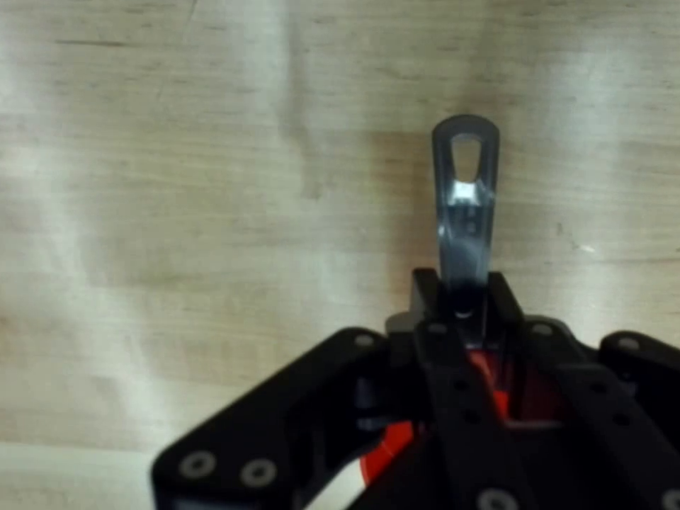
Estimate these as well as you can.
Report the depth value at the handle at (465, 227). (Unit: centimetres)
It's about 14.9 centimetres away.

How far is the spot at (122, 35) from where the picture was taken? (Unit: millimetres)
193 millimetres.

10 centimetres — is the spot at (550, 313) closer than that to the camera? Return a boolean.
false

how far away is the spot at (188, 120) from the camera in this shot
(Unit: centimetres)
20.4 centimetres from the camera.

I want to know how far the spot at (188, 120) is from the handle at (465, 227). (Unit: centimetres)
Straight line: 11.8 centimetres.

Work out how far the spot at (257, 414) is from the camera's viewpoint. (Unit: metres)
Depth: 0.096 metres.

